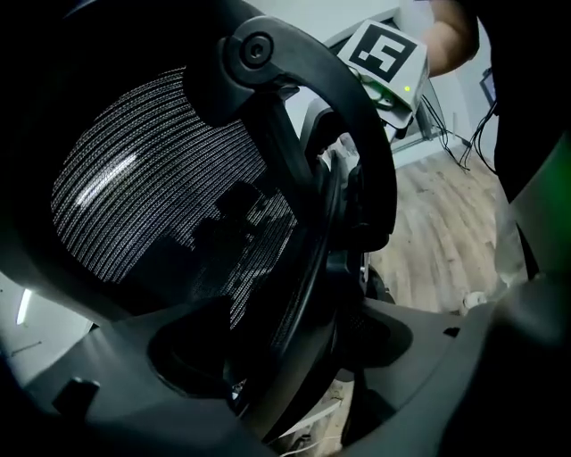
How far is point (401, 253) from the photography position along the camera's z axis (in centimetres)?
100.4
